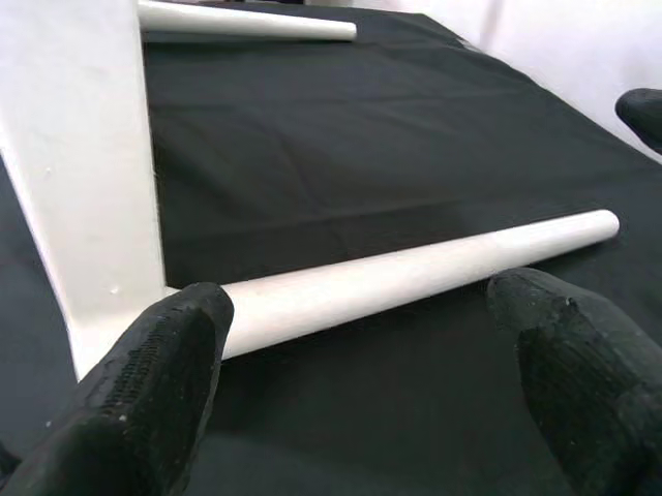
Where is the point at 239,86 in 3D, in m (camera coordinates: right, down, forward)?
(-0.106, -0.184, 0.479)

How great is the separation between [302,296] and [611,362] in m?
0.174

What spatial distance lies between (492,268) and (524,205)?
5.51 inches

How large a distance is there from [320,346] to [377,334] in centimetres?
3.8

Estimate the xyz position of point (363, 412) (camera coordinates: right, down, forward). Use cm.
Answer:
(1.7, 9.1, 22.9)

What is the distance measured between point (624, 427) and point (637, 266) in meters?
0.371

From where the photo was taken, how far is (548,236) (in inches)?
12.80

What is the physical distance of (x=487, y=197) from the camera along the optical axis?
1.312 feet

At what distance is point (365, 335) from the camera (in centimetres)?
26.5

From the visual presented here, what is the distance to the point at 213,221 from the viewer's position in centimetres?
31.6

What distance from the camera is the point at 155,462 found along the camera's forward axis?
0.061 meters

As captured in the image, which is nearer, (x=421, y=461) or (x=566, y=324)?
(x=566, y=324)

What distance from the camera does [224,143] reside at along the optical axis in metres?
0.396

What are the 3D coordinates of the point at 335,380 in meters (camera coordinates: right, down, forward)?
(0.002, 0.076, 0.240)

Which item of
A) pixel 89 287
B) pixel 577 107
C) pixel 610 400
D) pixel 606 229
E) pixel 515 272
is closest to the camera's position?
pixel 610 400

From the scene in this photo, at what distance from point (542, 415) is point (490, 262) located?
22.6 cm

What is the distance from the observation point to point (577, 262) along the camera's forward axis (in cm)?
35.0

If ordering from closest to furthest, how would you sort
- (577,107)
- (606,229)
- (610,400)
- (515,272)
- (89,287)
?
(610,400) → (515,272) → (89,287) → (606,229) → (577,107)

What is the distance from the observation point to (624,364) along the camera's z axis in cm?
6.1

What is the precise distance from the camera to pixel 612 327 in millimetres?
68

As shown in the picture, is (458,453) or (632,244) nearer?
(458,453)

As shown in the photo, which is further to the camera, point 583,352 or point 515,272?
point 515,272
